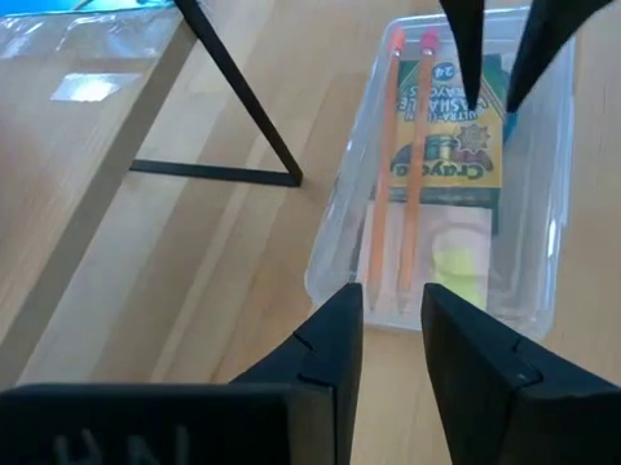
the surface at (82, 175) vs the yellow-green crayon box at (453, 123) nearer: the surface at (82, 175)
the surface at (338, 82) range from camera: 13.8 inches
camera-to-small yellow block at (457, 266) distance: 9.2 inches
